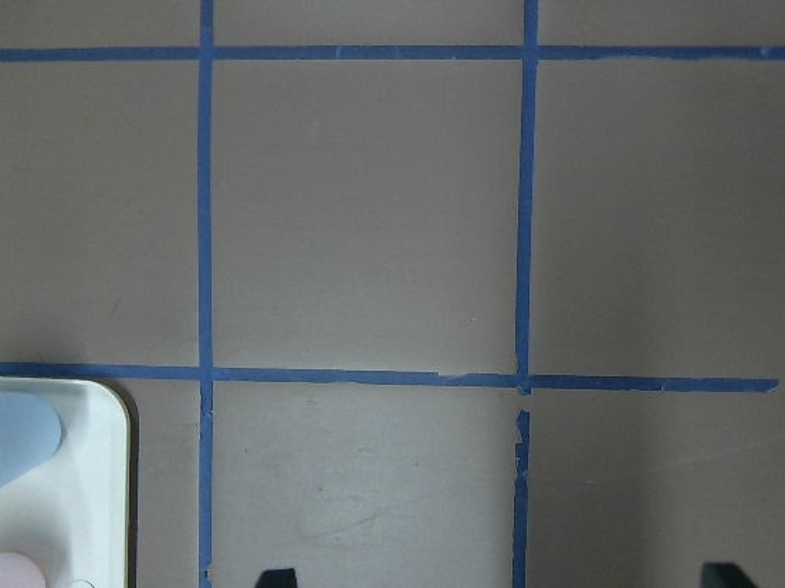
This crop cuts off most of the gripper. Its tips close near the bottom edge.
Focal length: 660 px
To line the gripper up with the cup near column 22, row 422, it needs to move thirty-one centimetres left.
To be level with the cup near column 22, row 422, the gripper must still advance thirty centimetres.
